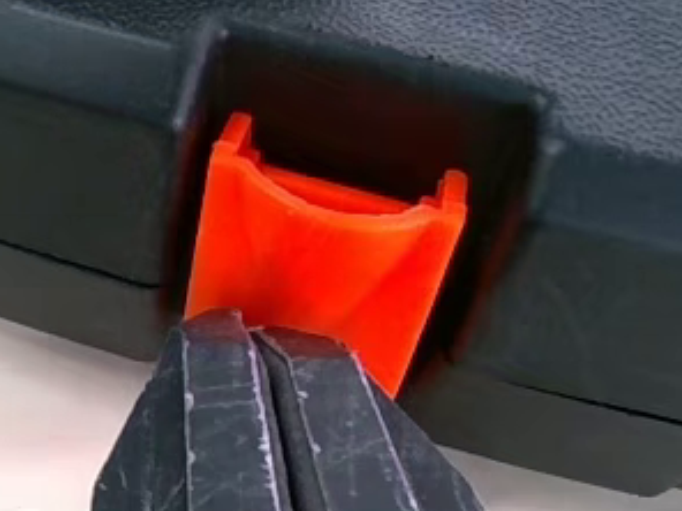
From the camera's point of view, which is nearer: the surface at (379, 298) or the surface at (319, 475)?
The surface at (319, 475)

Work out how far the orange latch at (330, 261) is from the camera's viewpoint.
9.0 centimetres

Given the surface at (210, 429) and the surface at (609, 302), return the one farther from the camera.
The surface at (609, 302)

